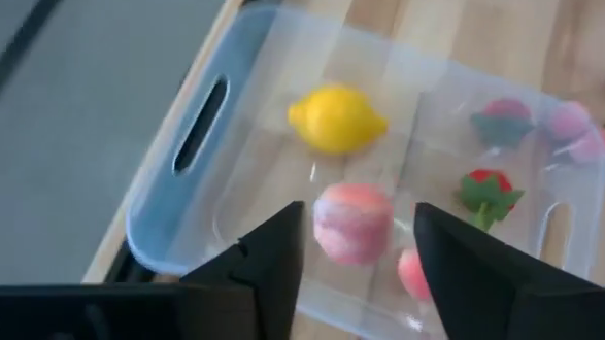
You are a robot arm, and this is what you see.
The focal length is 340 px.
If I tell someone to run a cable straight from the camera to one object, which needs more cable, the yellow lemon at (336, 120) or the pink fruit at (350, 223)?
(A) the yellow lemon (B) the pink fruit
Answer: A
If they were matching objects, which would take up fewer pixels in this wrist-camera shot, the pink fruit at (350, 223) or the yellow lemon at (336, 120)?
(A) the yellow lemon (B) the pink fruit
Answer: A
